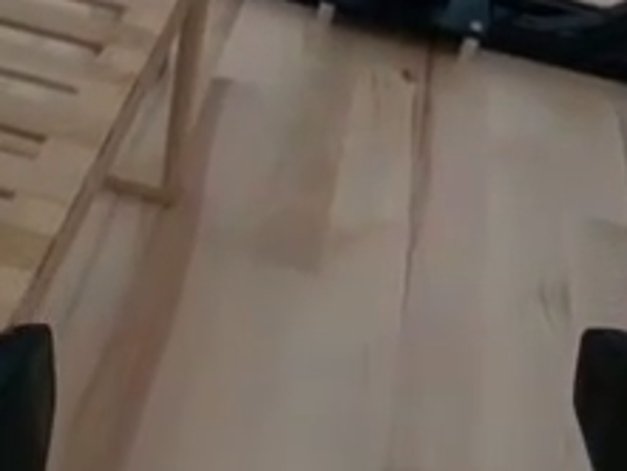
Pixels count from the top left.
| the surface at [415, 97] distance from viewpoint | 24.6 in. |
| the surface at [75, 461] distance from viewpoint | 15.0 in. |
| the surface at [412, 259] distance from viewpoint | 20.2 in. |
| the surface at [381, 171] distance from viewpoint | 22.1 in. |
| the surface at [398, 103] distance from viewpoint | 24.2 in. |
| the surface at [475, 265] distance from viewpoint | 20.5 in. |
